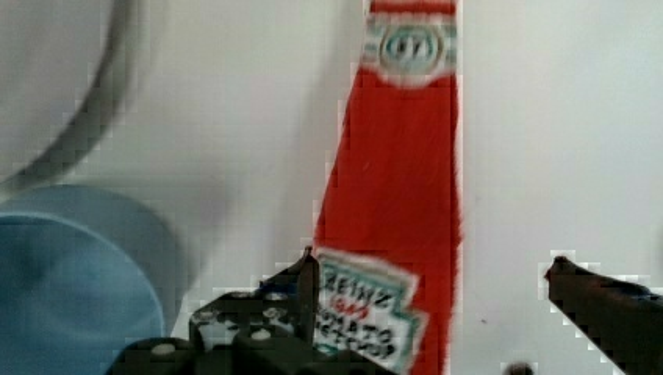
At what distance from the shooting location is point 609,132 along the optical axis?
239mm

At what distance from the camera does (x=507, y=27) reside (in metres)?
0.238

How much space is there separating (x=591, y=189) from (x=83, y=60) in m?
0.261

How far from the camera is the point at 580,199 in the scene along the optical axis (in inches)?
9.65

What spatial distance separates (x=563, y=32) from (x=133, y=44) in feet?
0.695

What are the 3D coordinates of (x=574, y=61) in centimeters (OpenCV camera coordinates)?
(11.5, -5.9, 23.7)

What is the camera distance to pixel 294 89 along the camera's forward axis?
244 mm

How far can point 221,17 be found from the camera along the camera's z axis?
240mm

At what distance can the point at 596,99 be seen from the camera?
238 millimetres

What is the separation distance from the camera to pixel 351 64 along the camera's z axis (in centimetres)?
24.5

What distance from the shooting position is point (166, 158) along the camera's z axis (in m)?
0.244

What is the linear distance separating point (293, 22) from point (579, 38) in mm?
140

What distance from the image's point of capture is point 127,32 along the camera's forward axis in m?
0.242

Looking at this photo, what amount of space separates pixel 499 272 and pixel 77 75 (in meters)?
0.237

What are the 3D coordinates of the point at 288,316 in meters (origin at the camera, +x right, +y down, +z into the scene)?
(-0.012, 0.031, 0.114)

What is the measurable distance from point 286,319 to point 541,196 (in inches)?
7.10

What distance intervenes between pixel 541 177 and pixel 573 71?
0.177 feet

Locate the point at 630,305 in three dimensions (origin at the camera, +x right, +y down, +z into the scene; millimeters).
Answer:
(76, 32, 126)
